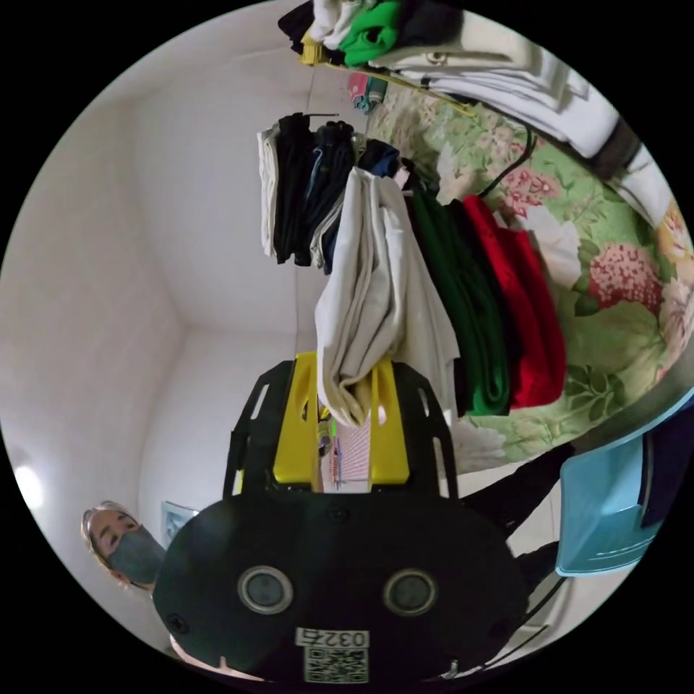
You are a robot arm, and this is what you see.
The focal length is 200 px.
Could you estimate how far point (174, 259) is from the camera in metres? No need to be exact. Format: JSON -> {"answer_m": 1.5}
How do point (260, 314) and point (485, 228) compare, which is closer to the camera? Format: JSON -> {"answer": "point (485, 228)"}
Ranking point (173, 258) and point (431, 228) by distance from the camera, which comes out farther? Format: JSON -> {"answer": "point (173, 258)"}
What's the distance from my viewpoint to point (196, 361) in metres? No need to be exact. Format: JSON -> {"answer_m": 2.2}
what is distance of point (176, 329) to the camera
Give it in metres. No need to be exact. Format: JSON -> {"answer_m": 2.2}
